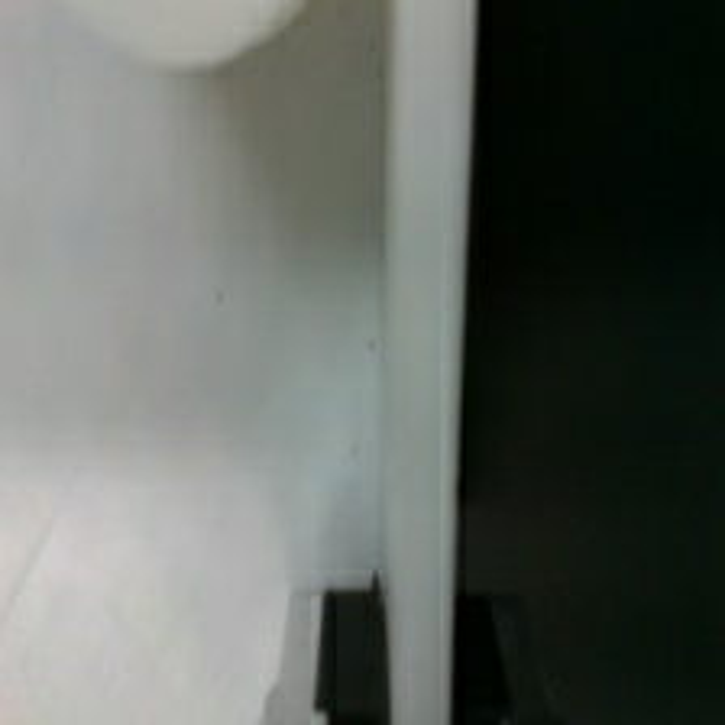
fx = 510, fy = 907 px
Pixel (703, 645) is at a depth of 11 centimetres.
